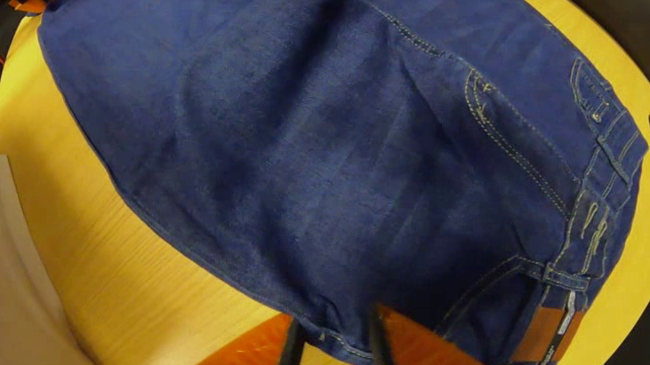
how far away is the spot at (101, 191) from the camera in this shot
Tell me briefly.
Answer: Its depth is about 157 mm.
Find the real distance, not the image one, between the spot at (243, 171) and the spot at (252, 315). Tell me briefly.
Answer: Best guess: 95 mm.
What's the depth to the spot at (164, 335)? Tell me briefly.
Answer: The spot at (164, 335) sits about 144 mm away.
